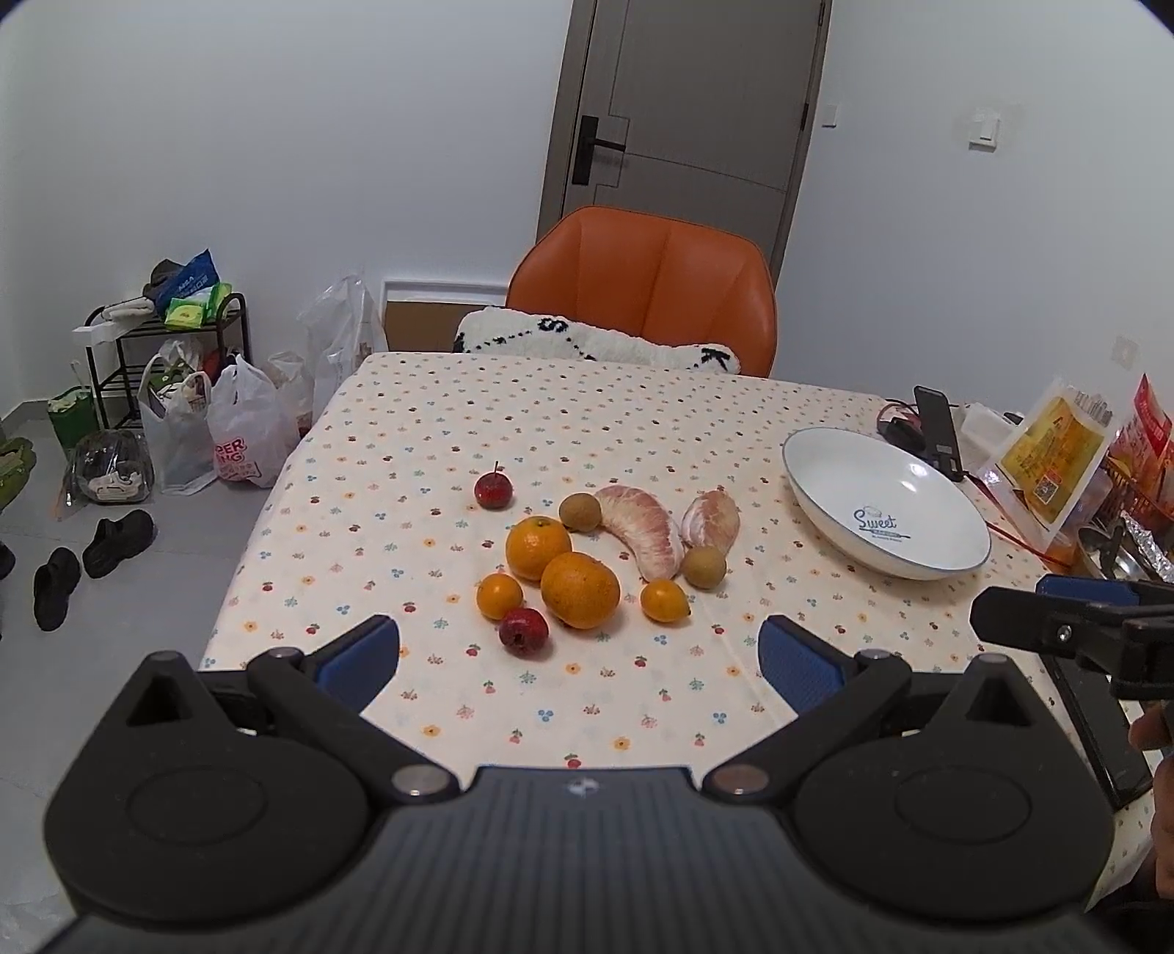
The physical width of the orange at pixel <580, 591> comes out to 43 mm.
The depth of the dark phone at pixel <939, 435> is 552 mm.
